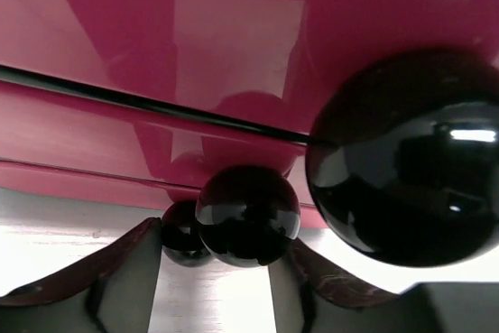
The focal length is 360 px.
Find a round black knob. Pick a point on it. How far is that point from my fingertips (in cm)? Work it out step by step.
Where the fingertips would meet: pixel (213, 227), depth ≈ 14.9 cm
Round black knob: pixel (414, 156), depth ≈ 5.7 cm
Forward = object depth − fingertip depth = 5.7 − 14.9 = -9.2 cm
Right of the fingertips ≈ 3.6 cm
Down from the fingertips ≈ -2.2 cm
Distance = √(forward² + right² + down²) = √((-9.2)² + 3.6² + (-2.2)²) = 10.1 cm
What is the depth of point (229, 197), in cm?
9.4
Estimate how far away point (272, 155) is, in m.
0.10
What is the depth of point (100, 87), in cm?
7.5
